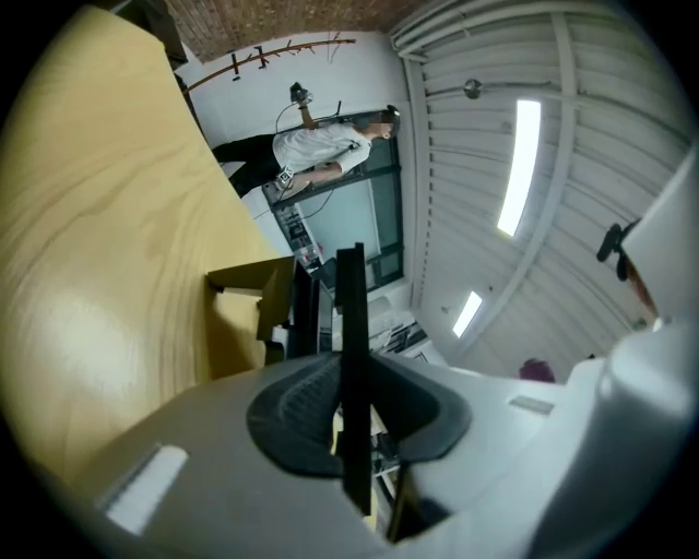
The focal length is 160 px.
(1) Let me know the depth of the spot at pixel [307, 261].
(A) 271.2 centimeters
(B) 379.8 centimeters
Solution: (A) 271.2 centimeters
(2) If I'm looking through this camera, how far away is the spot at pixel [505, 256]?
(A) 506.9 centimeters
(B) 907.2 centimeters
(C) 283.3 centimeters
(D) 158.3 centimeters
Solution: (D) 158.3 centimeters
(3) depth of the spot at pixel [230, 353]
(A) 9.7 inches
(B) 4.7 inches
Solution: (B) 4.7 inches
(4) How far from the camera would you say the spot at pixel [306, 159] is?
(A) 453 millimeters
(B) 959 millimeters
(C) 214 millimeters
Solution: (B) 959 millimeters
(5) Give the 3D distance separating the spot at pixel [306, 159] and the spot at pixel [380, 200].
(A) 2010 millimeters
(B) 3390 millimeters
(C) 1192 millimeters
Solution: (A) 2010 millimeters
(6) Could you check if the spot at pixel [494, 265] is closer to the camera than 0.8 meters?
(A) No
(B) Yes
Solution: (A) No
